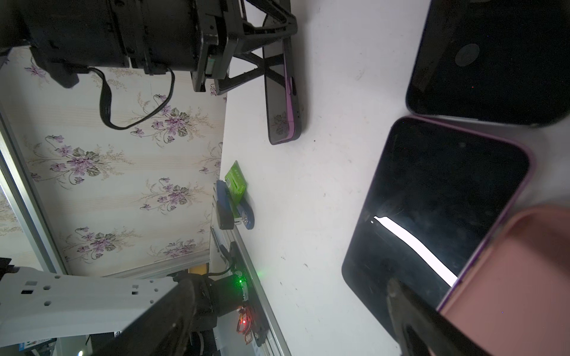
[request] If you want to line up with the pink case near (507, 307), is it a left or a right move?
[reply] I'm going with right.
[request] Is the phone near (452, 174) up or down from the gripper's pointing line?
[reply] Shift up.
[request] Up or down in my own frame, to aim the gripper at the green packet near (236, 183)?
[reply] You'd move down.
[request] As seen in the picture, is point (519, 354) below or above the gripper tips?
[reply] In the picture, point (519, 354) is below the gripper tips.
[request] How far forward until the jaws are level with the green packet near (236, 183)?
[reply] Close to 30 cm.
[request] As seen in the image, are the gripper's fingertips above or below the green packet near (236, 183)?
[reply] In the image, the gripper's fingertips are below the green packet near (236, 183).
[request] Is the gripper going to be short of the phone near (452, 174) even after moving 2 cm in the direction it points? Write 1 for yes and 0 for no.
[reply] 1
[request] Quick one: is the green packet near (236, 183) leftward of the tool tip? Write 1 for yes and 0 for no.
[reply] 1
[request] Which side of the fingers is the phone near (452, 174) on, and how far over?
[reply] My estimate is 10 cm right.
